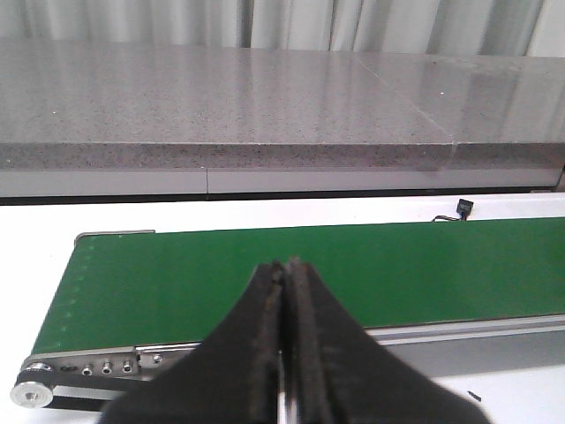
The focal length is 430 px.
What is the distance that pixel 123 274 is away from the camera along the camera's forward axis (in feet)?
1.330

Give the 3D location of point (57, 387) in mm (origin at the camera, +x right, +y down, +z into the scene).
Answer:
(-161, 139, 311)

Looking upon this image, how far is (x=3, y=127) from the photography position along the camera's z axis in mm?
608

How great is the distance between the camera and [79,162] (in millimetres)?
597

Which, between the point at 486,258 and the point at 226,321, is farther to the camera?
the point at 486,258

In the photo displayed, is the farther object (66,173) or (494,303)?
(66,173)

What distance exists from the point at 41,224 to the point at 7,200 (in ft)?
0.294

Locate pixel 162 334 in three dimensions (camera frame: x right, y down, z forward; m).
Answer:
(-0.096, 0.113, 0.347)

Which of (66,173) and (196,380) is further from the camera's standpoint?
(66,173)

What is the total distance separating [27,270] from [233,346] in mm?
519

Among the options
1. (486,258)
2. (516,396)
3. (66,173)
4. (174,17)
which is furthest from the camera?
(174,17)

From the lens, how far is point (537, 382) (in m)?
0.410

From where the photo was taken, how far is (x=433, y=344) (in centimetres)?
44.4

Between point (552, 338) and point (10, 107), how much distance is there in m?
0.791

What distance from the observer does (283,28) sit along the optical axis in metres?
1.167

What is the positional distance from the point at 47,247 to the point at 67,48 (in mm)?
666

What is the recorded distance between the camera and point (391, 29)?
1214 mm

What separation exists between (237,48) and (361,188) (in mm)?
643

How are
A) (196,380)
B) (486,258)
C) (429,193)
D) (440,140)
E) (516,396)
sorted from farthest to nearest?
(429,193)
(440,140)
(486,258)
(516,396)
(196,380)

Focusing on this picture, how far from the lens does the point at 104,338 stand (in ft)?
1.116

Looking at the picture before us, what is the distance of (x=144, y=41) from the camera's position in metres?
1.146

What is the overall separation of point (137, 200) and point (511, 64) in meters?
1.068

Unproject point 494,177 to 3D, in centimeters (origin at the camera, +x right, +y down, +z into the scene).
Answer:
(35.1, -2.4, 72.3)
